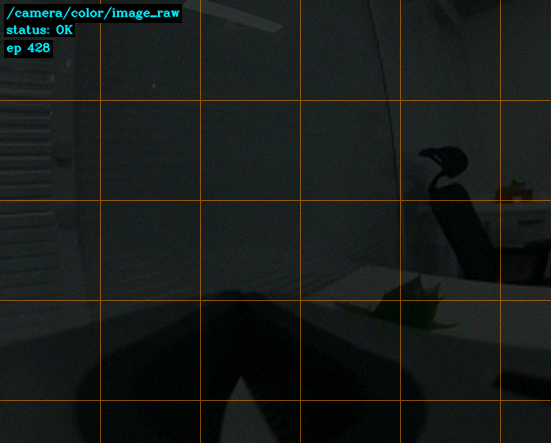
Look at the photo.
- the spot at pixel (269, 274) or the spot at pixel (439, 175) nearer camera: the spot at pixel (269, 274)
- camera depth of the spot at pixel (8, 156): 12 inches
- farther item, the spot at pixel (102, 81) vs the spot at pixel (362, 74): the spot at pixel (362, 74)
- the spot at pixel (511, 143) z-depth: 92 inches
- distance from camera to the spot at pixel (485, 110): 95 inches
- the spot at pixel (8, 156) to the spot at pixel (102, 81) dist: 8 inches
